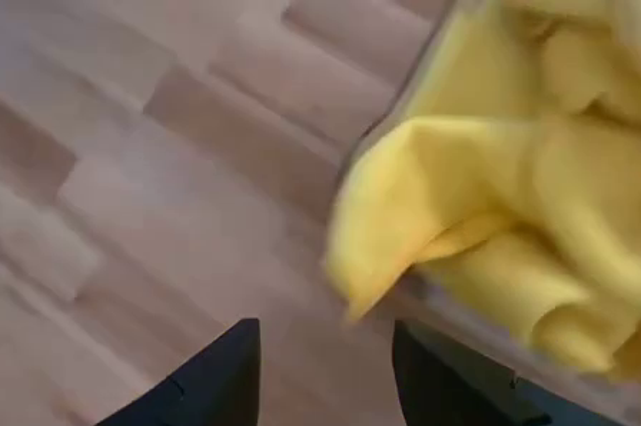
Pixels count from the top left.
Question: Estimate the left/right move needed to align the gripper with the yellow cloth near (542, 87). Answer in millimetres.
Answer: I'd say 82 mm right.

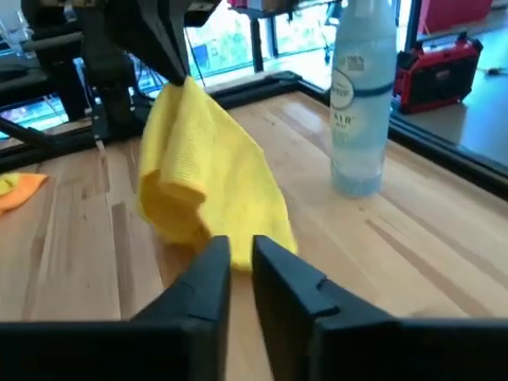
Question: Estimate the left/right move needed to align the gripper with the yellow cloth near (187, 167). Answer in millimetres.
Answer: I'd say 28 mm left.

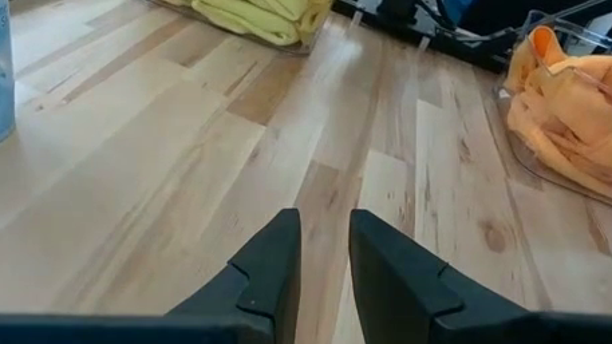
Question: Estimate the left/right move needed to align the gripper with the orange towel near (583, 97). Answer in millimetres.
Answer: I'd say 262 mm right.

